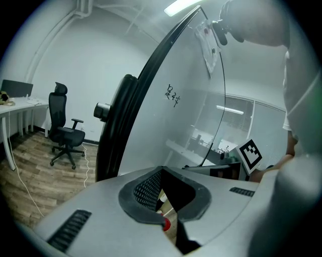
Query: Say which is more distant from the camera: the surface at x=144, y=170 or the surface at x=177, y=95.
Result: surface at x=177, y=95
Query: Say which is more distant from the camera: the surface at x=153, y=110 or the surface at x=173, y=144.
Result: surface at x=173, y=144
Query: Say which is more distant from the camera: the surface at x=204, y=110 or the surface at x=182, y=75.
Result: surface at x=204, y=110
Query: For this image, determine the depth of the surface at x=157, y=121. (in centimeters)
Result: 15.0
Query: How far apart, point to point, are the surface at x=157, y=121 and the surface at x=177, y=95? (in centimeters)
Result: 7.7
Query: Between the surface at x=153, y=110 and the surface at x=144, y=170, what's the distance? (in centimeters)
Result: 9.8
